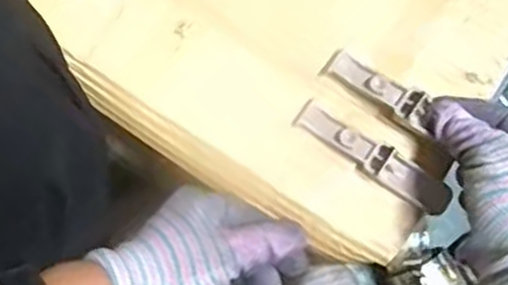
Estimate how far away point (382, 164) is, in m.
0.41
